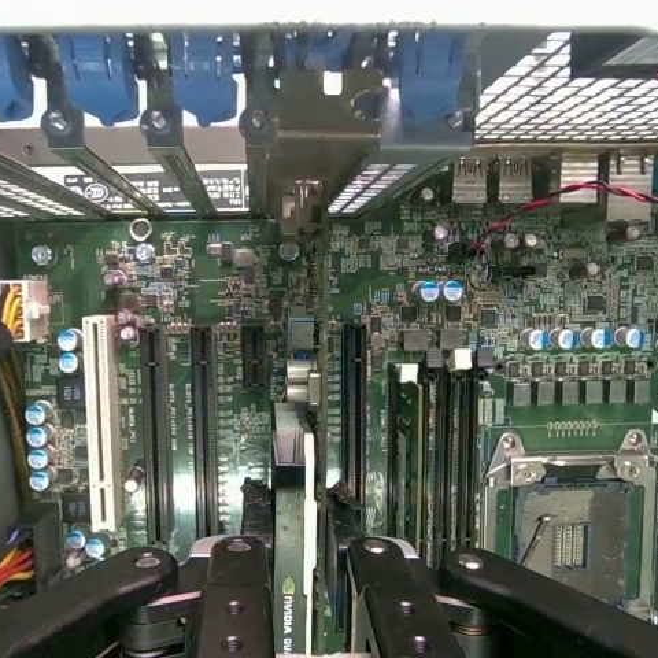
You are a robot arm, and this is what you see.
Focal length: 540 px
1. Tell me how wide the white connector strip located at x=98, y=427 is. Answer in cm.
1.3 centimetres, roughly.
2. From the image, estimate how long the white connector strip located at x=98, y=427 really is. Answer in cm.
It's 8.6 centimetres long.
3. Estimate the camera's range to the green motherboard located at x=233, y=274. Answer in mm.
That's 220 millimetres.
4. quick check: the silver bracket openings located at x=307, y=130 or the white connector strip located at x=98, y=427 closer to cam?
Going with the silver bracket openings.
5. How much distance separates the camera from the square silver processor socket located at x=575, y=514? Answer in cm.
It's about 23.1 centimetres away.
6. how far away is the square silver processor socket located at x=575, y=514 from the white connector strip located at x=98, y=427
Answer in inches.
Just about 8.1 inches.
